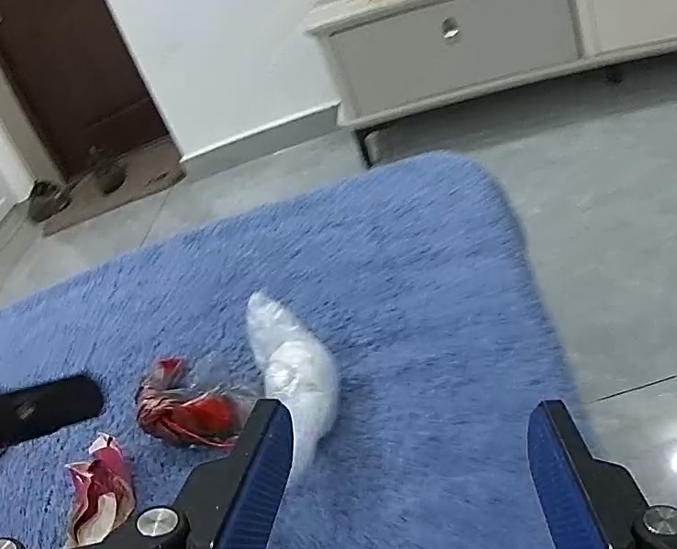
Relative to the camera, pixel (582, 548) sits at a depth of 0.08 m.
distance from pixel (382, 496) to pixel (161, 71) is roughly 1.69 m
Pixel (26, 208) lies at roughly 2.41 m from the camera.
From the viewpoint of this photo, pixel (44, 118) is 2.38 m away.
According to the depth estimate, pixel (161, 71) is 1.63 m from the camera.
